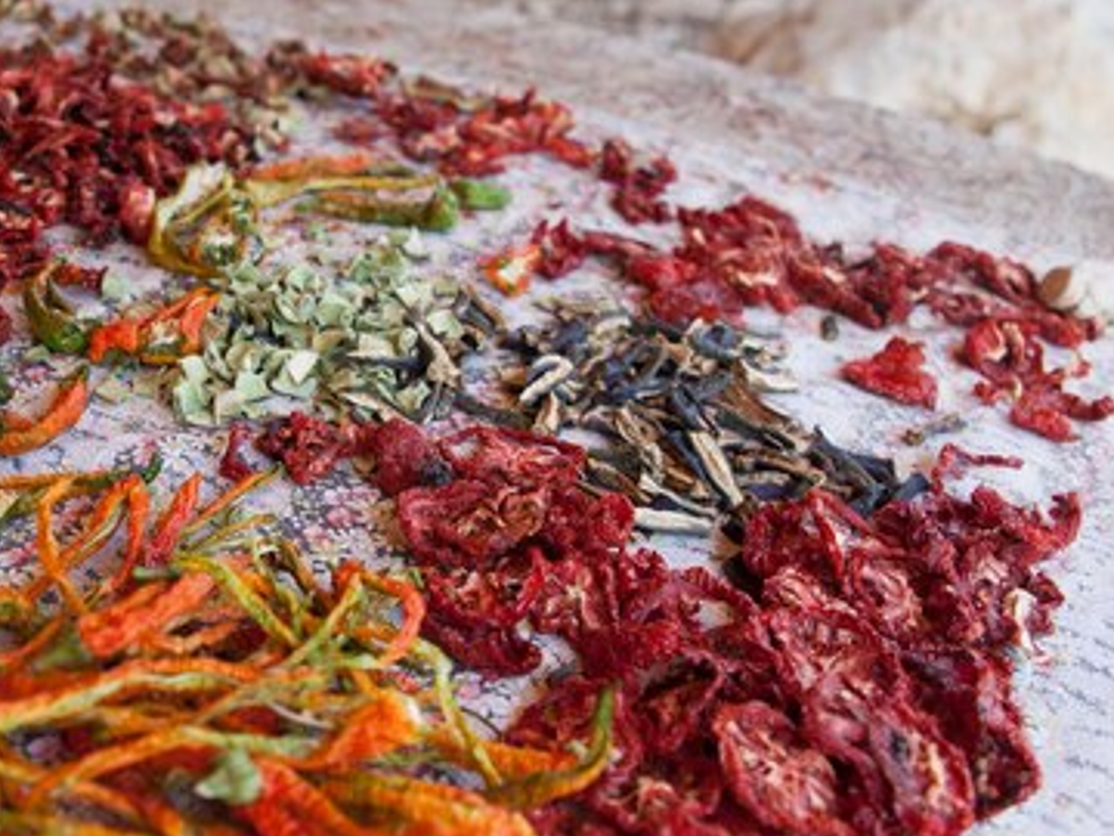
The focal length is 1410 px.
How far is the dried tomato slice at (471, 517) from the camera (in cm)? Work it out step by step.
Endpoints: (394, 519), (546, 519)
Real span ≈ 5.1 cm
Apparent span = 546 - 394 = 152 px
Depth = focal length * real span / apparent span = 1410 * 5.1 / 152 = 47.3 cm
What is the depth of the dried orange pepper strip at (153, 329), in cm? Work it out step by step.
Endpoints: (85, 356), (216, 308)
Real span ≈ 5.5 cm
Apparent span = sqrt((216 - 85)^2 + (356 - 308)^2) = 140 px
Depth = focal length * real span / apparent span = 1410 * 5.5 / 140 = 55.4 cm
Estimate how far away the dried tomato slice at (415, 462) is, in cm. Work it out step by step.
Endpoints: (371, 473), (449, 454)
Real span ≈ 2.9 cm
Apparent span = sqrt((449 - 371)^2 + (473 - 454)^2) = 80 px
Depth = focal length * real span / apparent span = 1410 * 2.9 / 80 = 51.1 cm
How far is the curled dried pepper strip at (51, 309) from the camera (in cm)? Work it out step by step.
Endpoints: (42, 265), (79, 355)
Real span ≈ 3.9 cm
Apparent span = sqrt((79 - 42)^2 + (355 - 265)^2) = 97 px
Depth = focal length * real span / apparent span = 1410 * 3.9 / 97 = 56.7 cm
